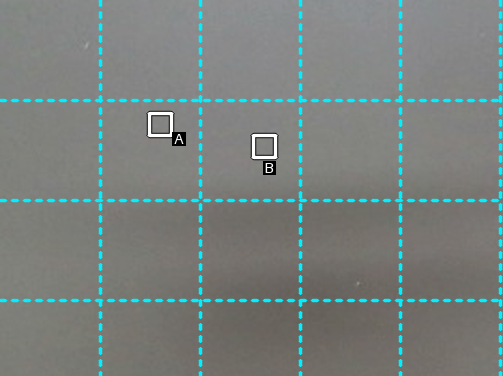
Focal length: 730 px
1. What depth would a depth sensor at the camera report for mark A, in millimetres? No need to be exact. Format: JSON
{"value_mm": 604}
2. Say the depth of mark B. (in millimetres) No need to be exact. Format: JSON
{"value_mm": 591}
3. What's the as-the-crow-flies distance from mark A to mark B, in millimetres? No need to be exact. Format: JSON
{"value_mm": 88}
